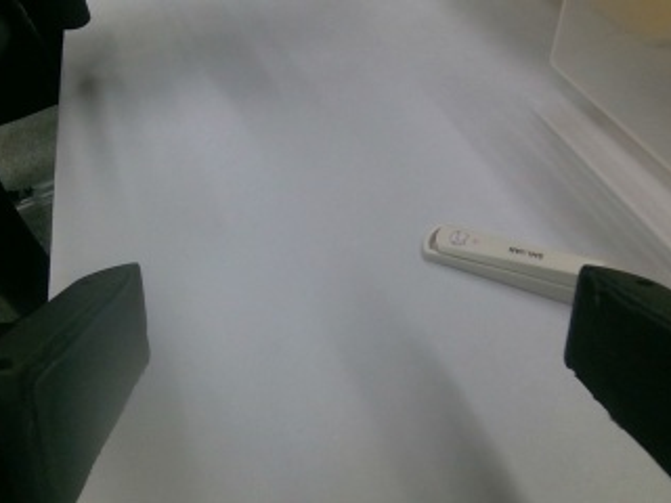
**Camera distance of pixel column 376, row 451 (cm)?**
14.9 centimetres

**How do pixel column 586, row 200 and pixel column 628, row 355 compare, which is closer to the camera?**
pixel column 628, row 355

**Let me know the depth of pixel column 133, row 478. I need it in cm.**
15.1 centimetres

